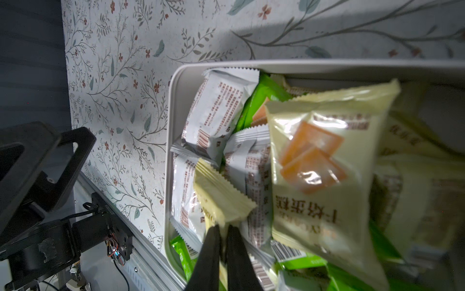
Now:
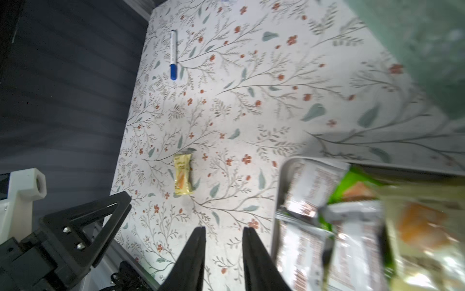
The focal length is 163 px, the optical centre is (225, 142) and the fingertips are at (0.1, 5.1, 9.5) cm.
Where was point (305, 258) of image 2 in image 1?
[187, 194]
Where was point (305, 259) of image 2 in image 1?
[187, 196]
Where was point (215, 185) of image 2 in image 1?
[148, 118]
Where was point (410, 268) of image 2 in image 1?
[285, 211]
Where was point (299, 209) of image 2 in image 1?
[195, 140]
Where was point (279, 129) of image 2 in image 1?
[204, 34]
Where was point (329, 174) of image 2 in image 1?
[233, 90]
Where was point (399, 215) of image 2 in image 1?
[285, 142]
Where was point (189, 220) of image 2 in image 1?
[132, 156]
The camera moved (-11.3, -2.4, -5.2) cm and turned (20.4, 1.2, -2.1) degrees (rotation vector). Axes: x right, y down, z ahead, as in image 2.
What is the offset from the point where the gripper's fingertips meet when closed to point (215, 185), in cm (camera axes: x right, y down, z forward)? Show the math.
In image 1: (148, 118)
Lens distortion: small
Without the rotation = (148, 118) rotated by (-20.4, -1.2, 2.1) degrees = (143, 174)
Shift in x = 143 - 215 = -72 px
Pixels from centre = 143 - 225 = -82 px
Depth = (focal length * move right - pixels from centre * move ahead) / shift = (163 * (-11.3) - (-82) * (-5.2)) / (-72) = (-1841.9 - 426.4) / (-72) = -2268.3 / (-72) = 31.5 cm
Right of the camera ~ -1.8 cm
Down from the camera ~ 7.8 cm
From the fingertips = (right, down, depth) - fingertips = (-1.8, 7.8, 31.5) - (0.1, 5.1, 9.5) = (-1.9, 2.7, 22.0) cm
Is that point where the fingertips would close? no
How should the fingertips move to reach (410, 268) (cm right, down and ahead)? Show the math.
In image 1: (285, 211)
Lens distortion: small
Without the rotation = (285, 211) rotated by (-20.4, -1.2, 2.1) degrees = (292, 298)
Shift in x = 292 - 410 = -118 px
Pixels from centre = 292 - 225 = 67 px
Depth = (focal length * move right - pixels from centre * move ahead) / shift = (163 * (-11.3) - 67 * (-5.2)) / (-118) = (-1841.9 - (-348.4)) / (-118) = -1493.5 / (-118) = 12.7 cm
Right of the camera ~ 14.4 cm
Down from the camera ~ 9.1 cm
From the fingertips = (right, down, depth) - fingertips = (14.4, 9.1, 12.7) - (0.1, 5.1, 9.5) = (14.3, 4.0, 3.2) cm
Is that point where the fingertips would close? no
